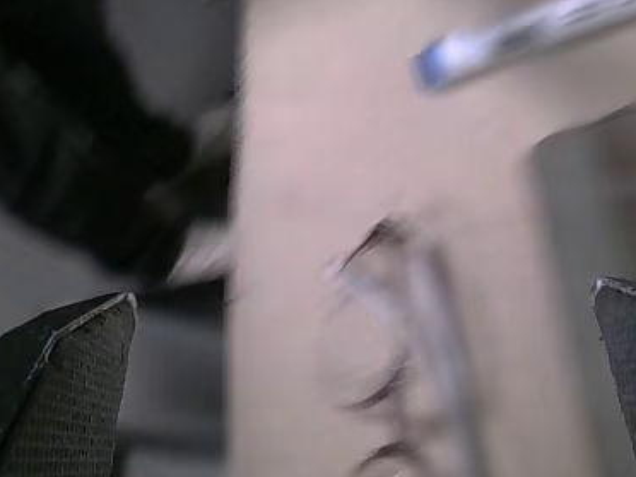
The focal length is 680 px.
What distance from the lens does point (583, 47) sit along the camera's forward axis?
0.22 meters

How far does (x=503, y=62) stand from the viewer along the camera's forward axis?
0.753ft

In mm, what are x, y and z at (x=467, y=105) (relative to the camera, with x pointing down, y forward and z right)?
(-45, 229, 50)

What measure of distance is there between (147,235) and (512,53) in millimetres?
790

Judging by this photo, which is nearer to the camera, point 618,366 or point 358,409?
point 618,366

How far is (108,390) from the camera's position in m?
0.09

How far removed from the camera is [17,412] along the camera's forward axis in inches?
2.52

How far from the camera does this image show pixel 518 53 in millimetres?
227

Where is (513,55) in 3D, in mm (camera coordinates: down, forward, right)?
(-61, 228, 65)

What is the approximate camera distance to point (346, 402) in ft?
0.65

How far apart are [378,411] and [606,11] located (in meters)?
0.14

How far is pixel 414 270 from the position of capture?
0.21 meters

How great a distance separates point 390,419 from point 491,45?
12.7 centimetres

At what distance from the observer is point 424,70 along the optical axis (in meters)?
0.24

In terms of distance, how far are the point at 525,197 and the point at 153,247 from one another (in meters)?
0.81

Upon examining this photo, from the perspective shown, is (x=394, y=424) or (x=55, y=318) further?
(x=394, y=424)

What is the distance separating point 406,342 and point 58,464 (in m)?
0.14

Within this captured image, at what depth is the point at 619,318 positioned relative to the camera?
97 mm

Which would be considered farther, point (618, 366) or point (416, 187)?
point (416, 187)

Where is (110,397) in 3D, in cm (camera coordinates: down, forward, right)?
(2.1, 8.9, -2.8)

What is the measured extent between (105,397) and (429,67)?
18.3cm
